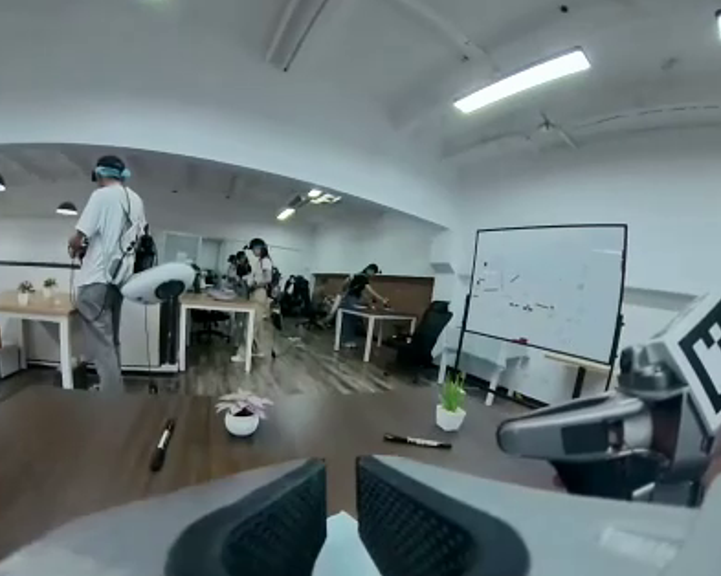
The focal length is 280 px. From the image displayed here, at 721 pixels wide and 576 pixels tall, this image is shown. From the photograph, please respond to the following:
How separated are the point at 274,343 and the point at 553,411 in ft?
13.737

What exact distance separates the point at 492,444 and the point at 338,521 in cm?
42.4

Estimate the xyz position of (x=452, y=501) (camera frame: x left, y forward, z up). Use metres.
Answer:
(-0.025, 0.058, -0.054)

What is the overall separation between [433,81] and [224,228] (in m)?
4.004

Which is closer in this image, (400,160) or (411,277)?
(400,160)

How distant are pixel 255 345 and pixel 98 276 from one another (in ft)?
7.191

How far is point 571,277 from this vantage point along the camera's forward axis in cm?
165.8

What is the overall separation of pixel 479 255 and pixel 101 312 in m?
2.709

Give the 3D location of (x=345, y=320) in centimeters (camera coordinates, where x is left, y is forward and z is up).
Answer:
(23.2, 444.6, -51.9)

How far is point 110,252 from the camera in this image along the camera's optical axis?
1187mm

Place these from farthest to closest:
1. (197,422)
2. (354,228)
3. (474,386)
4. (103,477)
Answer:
1. (354,228)
2. (474,386)
3. (197,422)
4. (103,477)

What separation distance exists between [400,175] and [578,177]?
1977 mm

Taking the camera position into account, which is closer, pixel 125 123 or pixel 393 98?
pixel 125 123

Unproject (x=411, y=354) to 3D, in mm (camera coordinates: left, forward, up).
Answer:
(-668, 3477, -852)

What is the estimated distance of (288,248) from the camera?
209.61 inches

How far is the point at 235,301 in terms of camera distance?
2.771 meters

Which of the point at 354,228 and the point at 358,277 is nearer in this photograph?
the point at 358,277

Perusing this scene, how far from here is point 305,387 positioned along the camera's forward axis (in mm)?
2506

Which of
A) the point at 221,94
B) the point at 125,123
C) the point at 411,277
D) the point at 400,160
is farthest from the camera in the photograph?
the point at 411,277

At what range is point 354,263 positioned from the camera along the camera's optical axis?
17.370ft

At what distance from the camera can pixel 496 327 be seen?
2.069 metres

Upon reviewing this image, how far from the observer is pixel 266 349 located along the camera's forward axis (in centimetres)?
325.1

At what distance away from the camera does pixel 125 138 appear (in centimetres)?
185.1
